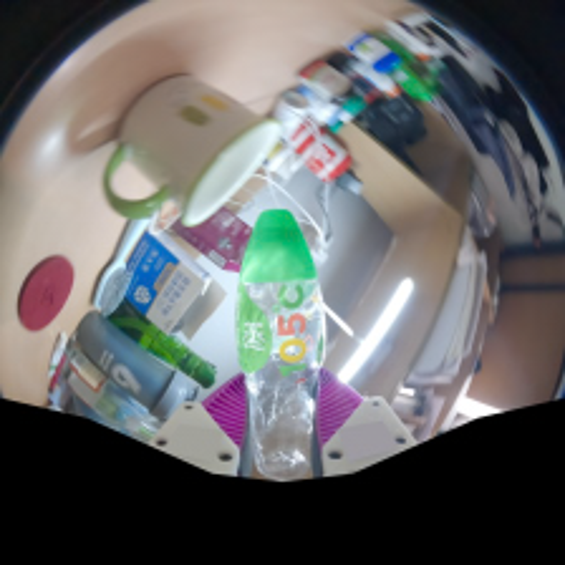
Relative to the camera, pixel <356, 359> sits at a depth of 35.9 centimeters.
Going straight from pixel <344, 230> to pixel <361, 311> covers 28.4 centimeters.
Between pixel <356, 359> and pixel <238, 208>, the distance is 38.3 centimeters.
